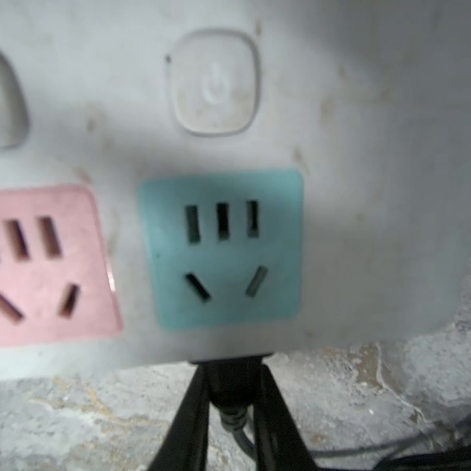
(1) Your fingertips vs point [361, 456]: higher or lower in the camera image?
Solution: In the camera image, the fingertips appear higher than point [361, 456].
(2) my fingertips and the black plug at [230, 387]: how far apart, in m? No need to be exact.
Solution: About 0.02 metres from the black plug at [230, 387].
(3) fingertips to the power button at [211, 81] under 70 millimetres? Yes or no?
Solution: no
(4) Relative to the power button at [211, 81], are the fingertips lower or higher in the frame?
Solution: In the frame, the fingertips appear lower than the power button at [211, 81].
